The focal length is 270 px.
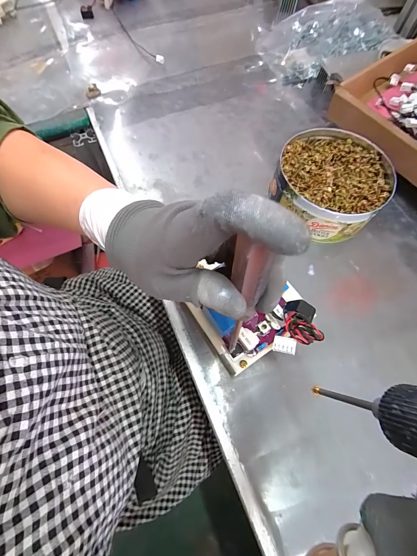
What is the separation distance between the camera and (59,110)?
45.8 centimetres

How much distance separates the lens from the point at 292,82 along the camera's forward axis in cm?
50.7

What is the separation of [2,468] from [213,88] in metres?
0.577

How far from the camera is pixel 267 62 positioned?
522 millimetres

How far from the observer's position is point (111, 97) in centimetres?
47.2

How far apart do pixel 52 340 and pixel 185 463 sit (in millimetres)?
332

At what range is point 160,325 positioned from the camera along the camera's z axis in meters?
0.476

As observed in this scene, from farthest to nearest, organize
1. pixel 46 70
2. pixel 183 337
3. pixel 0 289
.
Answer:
pixel 46 70 > pixel 183 337 > pixel 0 289

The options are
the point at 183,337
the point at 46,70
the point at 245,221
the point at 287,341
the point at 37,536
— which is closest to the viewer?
the point at 245,221

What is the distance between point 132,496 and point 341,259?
419 millimetres

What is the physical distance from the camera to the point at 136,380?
308mm

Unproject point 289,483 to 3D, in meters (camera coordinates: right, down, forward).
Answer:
(0.077, 0.195, 0.255)

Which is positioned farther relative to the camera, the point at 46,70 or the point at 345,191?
the point at 46,70

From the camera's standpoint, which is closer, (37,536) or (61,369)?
(37,536)

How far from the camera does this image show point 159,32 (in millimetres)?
552

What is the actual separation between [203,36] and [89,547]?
2.562 feet

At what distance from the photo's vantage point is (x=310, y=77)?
1.652ft

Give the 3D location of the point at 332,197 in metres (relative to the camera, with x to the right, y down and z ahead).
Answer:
(0.154, -0.099, 0.331)

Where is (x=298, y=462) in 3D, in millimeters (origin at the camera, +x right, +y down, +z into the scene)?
(89, 182, 264)

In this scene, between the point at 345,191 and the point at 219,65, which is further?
the point at 219,65

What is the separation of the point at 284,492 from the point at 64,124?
1.946 ft

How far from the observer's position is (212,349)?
0.304 metres

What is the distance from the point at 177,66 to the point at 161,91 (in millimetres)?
82
